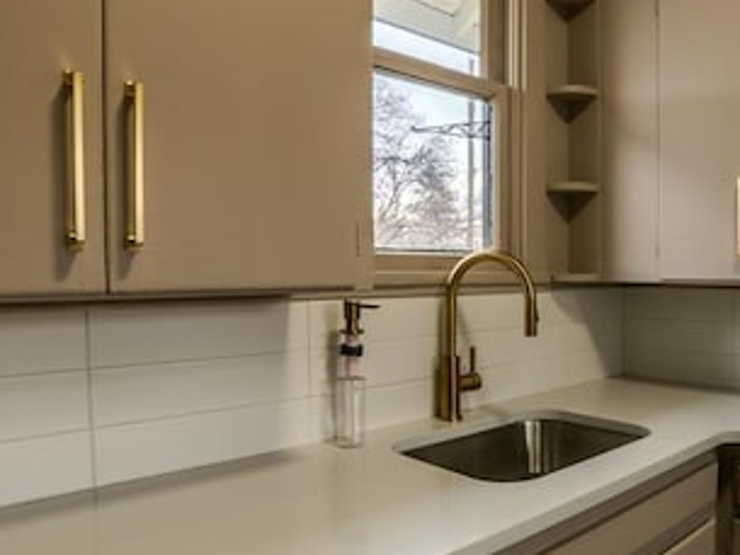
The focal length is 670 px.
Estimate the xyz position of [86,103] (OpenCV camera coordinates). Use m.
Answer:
(-0.33, -0.21, 0.92)

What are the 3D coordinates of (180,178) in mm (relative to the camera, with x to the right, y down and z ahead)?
(-241, -131, 991)

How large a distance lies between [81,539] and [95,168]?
494 mm

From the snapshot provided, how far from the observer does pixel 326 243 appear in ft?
3.68

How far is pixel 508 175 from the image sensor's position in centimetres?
191

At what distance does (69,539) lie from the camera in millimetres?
994

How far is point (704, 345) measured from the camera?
194 centimetres

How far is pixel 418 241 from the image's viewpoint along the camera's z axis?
1755mm

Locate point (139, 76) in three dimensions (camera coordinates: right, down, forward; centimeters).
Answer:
(-28, -25, 96)

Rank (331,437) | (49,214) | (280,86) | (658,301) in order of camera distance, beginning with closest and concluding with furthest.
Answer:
(49,214) → (280,86) → (331,437) → (658,301)

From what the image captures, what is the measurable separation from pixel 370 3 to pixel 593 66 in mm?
1044

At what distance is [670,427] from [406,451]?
2.00 ft

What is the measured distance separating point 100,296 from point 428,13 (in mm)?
1219

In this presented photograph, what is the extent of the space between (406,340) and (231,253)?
2.25 ft

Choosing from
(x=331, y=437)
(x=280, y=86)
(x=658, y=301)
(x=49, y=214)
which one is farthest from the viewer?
(x=658, y=301)

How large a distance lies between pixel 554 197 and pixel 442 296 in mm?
577

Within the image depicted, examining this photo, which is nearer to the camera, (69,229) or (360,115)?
(69,229)

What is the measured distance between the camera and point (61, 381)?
119 cm

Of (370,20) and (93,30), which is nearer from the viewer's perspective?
(93,30)

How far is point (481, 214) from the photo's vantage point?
1903 mm

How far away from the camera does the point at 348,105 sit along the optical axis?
115 cm

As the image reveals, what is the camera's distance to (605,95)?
1924mm

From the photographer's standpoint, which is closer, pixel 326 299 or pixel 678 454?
pixel 678 454
